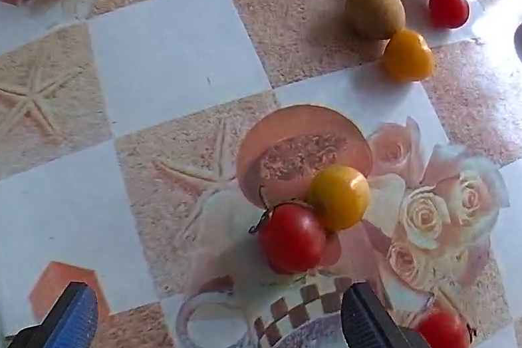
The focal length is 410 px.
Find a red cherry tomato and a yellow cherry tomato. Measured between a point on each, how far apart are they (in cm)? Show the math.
Red cherry tomato: pixel (290, 231), depth ≈ 12.7 cm
Yellow cherry tomato: pixel (338, 195), depth ≈ 13.1 cm
Offset in the image plane ≈ 2.0 cm
Depth offset = 13.1 - 12.7 = 0.4 cm
Distance = sqrt(offset in the image plane^2 + depth offset^2) = sqrt(2.0^2 + 0.4^2) = 2.0 cm
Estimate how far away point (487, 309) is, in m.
0.135
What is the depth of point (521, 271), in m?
0.138
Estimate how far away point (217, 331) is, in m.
0.137
